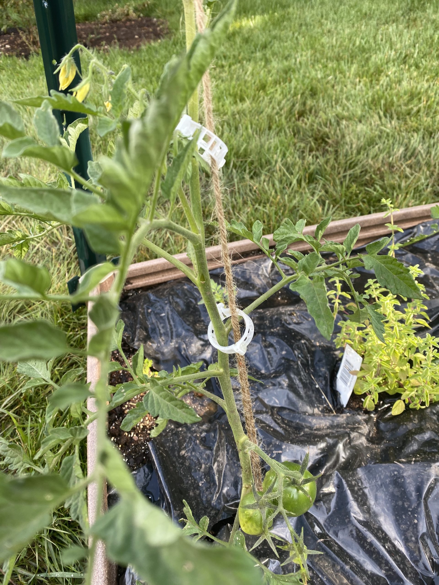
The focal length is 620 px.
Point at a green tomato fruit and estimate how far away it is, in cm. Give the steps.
Location: (292, 491)
Edge pixels: (269, 469), (310, 507)
Apparent size = sqrt((310 - 269)^2 + (507 - 469)^2) = 56 px
True size ≈ 4.4 cm
Depth = focal length * true size / apparent size = 620 * 4.4 / 56 = 48.7 cm
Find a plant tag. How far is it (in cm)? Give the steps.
Location: (346, 373)
Edge pixels: (343, 405), (352, 348)
Apparent size = sqrt((352 - 343)^2 + (405 - 348)^2) = 58 px
True size ≈ 6.7 cm
Depth = focal length * true size / apparent size = 620 * 6.7 / 58 = 71.6 cm
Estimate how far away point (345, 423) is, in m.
0.70
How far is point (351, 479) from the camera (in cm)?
62.4
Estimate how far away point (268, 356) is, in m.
0.79
